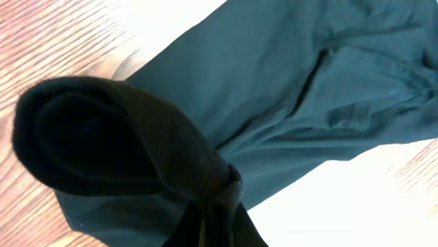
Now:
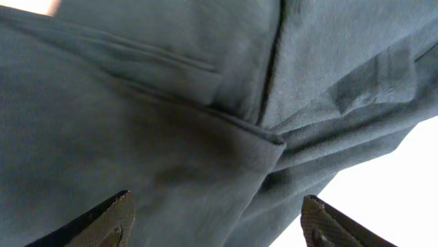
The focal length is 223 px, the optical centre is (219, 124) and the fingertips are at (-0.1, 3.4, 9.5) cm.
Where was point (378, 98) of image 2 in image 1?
[350, 124]
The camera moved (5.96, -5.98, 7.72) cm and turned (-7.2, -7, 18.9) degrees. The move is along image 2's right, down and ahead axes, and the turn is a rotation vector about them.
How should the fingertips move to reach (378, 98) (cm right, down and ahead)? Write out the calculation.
Match in image 1: (350, 124)
Lens distortion: small
Without the rotation = (350, 124) rotated by (7.2, 7, -18.9) degrees = (380, 43)
Shift in y = 43 - 98 = -55 px
Pixels from centre = 43 - 124 = -81 px
Depth = (focal length * move down - pixels from centre * move ahead) / shift = (223 * (-5.98) - (-81) * 7.72) / (-55) = (-1333.54 - (-625.32)) / (-55) = -708.22 / (-55) = 12.9 cm
Right of the camera = (x - centre x) * depth / focal length = (378 - 219) * 12.9 / 223 = 9.2 cm
Down from the camera = (y - centre y) * depth / focal length = (98 - 124) * 12.9 / 223 = -1.5 cm
Offset = (right, down, depth) - fingertips = (9.2, -1.5, 12.9) - (-0.1, 3.4, 9.5) = (9.3, -4.9, 3.4) cm
Between the fingers? no
